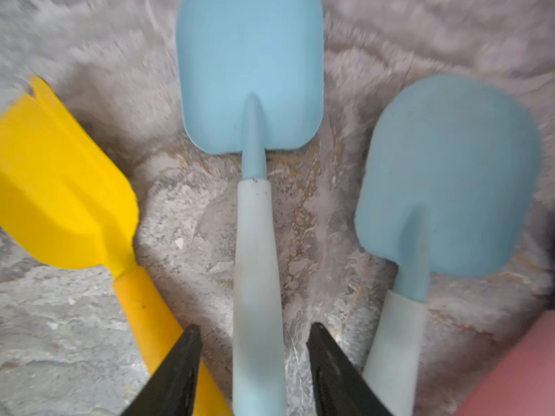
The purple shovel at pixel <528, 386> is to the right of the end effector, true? yes
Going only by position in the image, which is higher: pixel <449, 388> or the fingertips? the fingertips
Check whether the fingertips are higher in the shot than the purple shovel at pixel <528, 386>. yes
